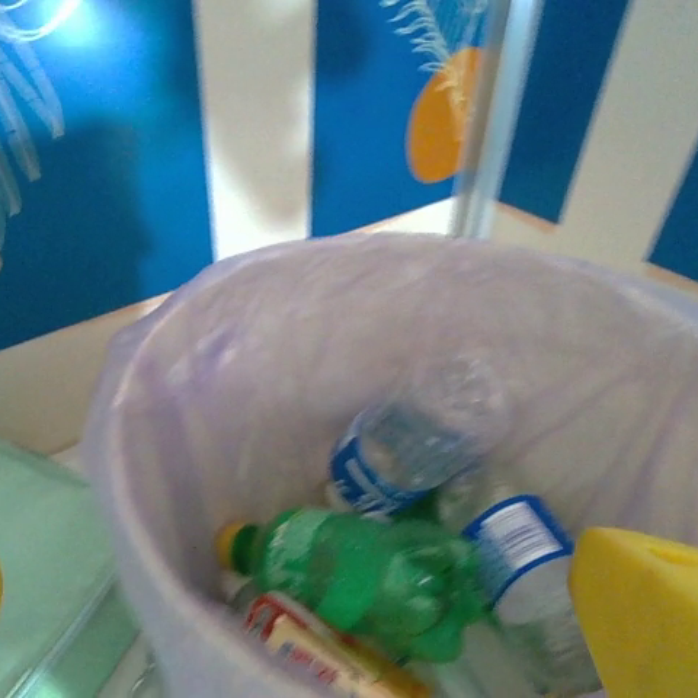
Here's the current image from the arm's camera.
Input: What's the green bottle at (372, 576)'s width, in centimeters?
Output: 5.9 cm.
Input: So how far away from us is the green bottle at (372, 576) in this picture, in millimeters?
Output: 266 mm.
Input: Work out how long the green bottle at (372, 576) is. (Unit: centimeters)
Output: 11.1 cm.
